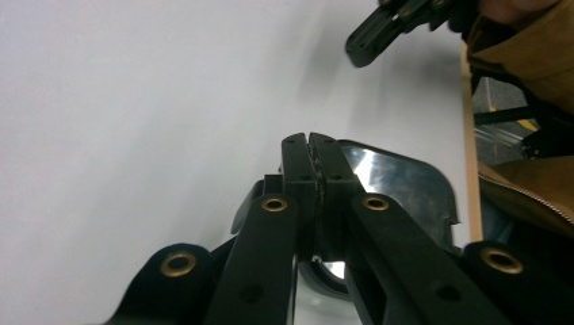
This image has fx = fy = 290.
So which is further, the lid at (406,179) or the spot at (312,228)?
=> The lid at (406,179)
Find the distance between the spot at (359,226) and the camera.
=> 0.070 m
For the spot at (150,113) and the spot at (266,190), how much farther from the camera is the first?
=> 0.143 m
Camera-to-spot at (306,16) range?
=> 0.343 m
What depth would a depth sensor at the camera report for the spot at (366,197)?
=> 0.078 m
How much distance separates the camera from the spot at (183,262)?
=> 0.062 m
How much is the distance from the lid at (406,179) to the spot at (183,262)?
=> 0.112 m
